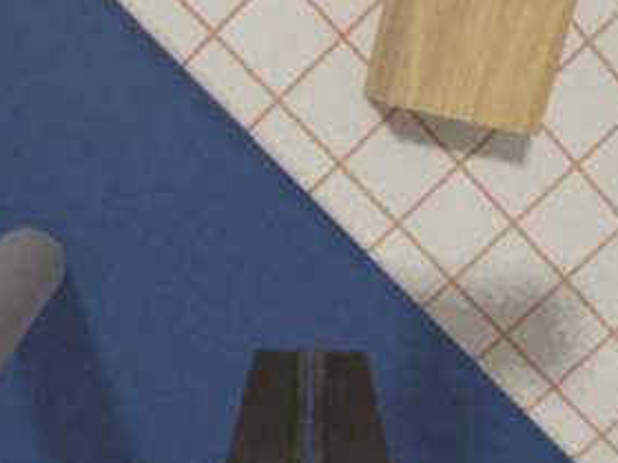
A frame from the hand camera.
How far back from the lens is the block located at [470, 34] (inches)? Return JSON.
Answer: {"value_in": 6.6}
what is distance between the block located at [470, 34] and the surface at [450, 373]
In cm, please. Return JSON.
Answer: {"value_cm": 97.8}
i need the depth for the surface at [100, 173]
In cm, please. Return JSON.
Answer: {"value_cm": 99.4}
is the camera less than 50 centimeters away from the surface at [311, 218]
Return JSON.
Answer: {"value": false}
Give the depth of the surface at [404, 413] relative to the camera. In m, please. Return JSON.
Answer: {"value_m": 1.109}
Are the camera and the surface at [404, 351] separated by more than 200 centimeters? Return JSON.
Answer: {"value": false}
